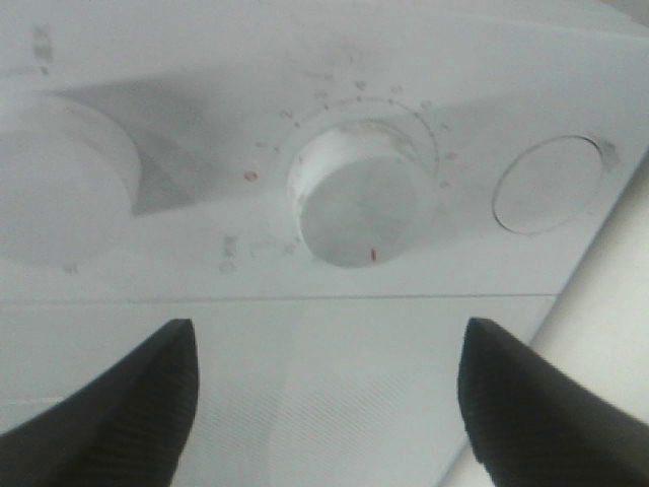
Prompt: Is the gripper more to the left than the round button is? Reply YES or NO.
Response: YES

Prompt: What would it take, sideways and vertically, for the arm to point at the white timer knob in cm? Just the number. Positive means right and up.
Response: [0.7, 3.4]

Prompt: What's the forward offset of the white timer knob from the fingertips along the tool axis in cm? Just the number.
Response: 1.7

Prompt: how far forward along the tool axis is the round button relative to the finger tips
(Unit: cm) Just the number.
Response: 4.7

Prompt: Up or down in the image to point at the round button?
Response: up

